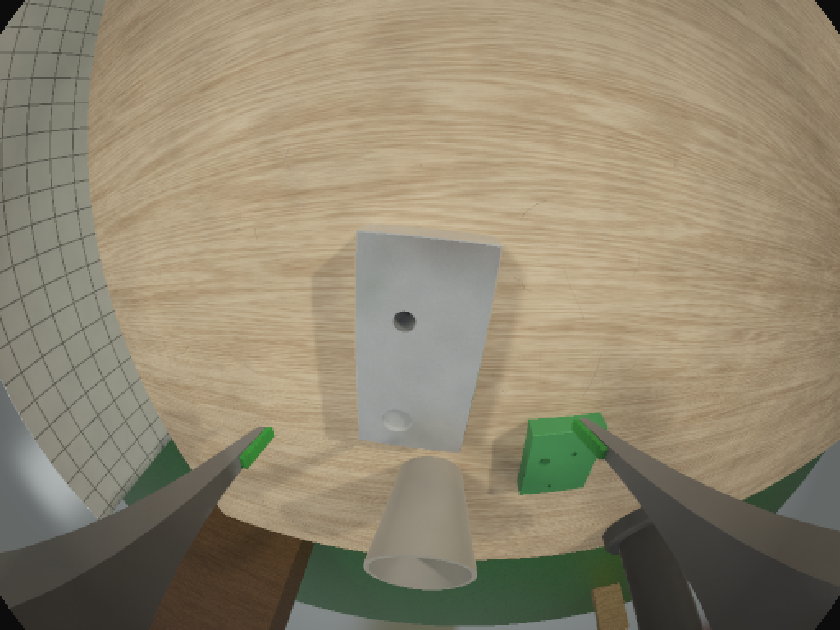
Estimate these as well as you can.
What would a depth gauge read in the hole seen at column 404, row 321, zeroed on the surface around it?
1.9 centimetres

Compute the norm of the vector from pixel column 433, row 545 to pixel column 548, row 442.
9.3 centimetres

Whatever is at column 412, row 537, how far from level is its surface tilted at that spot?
83°

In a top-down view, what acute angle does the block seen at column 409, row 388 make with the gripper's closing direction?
84°

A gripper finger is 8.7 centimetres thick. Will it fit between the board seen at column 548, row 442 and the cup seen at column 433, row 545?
no

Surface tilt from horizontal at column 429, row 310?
0°

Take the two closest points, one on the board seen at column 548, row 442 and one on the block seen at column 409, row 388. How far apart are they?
4.4 centimetres

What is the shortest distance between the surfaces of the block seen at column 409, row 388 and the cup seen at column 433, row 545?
3.0 centimetres

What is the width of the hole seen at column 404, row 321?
1.0 centimetres

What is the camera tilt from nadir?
25°

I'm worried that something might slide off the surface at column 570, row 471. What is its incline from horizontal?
0°

